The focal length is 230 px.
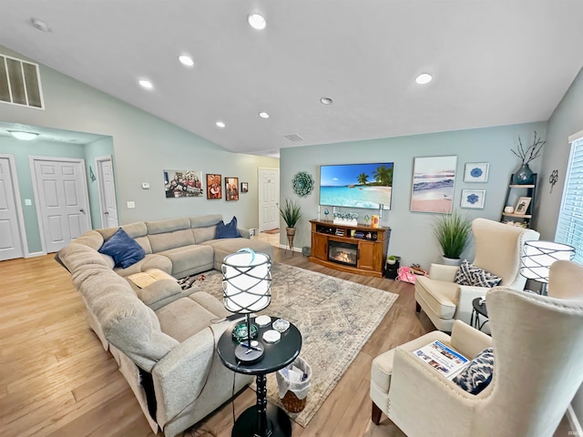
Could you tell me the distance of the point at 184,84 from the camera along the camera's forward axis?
3.35 meters

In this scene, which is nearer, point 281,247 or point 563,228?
point 563,228

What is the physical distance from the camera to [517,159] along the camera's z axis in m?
3.16

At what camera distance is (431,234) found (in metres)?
3.85

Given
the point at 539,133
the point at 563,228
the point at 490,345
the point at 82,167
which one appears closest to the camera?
the point at 490,345

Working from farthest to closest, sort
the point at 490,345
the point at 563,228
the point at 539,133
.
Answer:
the point at 539,133, the point at 563,228, the point at 490,345

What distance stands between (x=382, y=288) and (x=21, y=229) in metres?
6.79

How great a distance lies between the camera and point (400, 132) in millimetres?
3760

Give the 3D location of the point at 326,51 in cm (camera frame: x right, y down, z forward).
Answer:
(35, -166, 231)

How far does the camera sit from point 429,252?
3902 mm

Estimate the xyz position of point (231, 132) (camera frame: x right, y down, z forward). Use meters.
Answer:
(-1.24, -1.78, 4.82)

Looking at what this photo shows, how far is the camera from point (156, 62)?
297 centimetres

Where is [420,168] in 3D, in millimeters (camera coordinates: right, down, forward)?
(2108, -812, 3809)

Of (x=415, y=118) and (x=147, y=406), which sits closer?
(x=147, y=406)

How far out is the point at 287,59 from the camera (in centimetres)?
251

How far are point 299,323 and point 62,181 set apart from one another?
19.4 ft

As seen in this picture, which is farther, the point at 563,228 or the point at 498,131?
the point at 498,131

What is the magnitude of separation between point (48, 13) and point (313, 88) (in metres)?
2.93

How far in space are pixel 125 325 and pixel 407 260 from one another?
4.13 m

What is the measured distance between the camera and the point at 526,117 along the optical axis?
292 centimetres

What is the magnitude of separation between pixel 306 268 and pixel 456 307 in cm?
255

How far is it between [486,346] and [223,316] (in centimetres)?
191

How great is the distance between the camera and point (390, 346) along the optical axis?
2.31 metres
